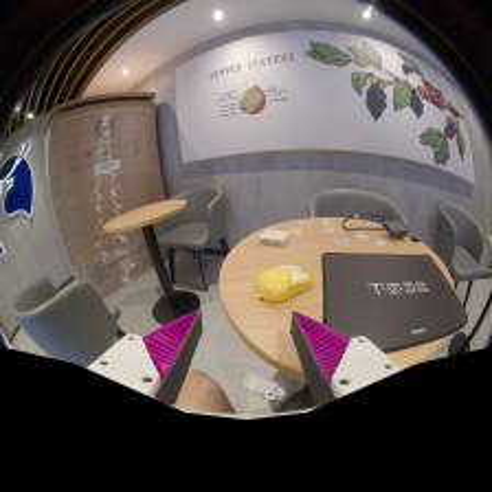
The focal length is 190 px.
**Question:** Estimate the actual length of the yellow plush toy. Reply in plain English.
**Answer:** It measures roughly 8.4cm.

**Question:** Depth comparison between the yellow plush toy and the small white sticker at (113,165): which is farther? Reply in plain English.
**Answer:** The small white sticker is the more distant one.

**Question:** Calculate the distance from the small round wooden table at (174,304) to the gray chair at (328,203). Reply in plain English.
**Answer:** Around 134.0cm, point to point.

